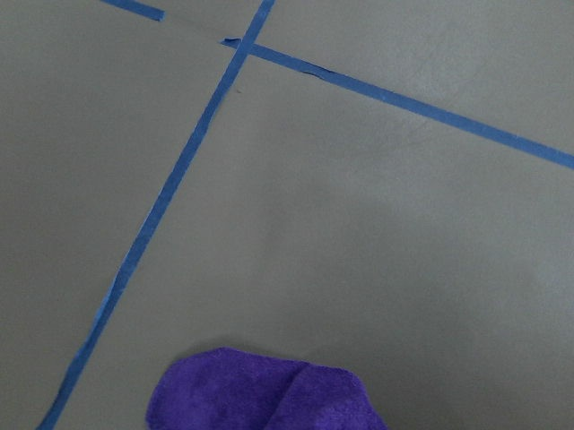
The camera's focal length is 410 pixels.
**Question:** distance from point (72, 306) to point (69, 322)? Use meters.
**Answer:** 0.010 meters.

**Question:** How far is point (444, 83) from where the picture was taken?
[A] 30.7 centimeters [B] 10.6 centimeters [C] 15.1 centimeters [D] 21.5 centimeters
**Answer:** [A] 30.7 centimeters

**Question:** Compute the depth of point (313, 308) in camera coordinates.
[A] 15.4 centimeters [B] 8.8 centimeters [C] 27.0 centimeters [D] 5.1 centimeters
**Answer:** [C] 27.0 centimeters

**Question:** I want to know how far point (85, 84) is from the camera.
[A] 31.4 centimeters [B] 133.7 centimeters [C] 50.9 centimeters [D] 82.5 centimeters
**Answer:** [A] 31.4 centimeters

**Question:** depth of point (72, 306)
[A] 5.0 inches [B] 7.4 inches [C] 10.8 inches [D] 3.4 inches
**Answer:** [C] 10.8 inches

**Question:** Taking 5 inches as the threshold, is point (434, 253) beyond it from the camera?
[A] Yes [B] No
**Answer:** [A] Yes

